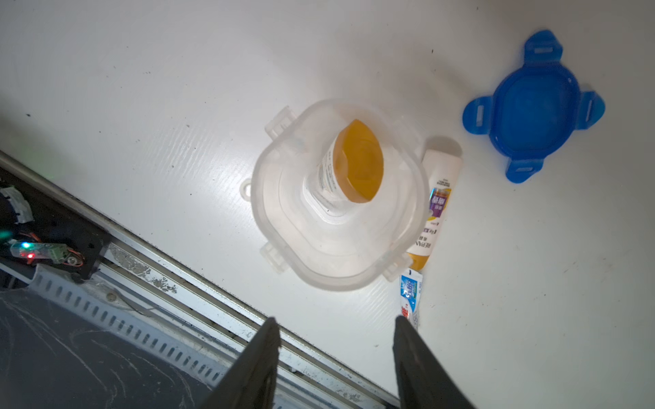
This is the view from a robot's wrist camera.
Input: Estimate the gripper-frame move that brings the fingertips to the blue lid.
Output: right: 7.8 inches; up: 2.3 inches; forward: 7.1 inches
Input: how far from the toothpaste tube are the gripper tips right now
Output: 7.9 inches
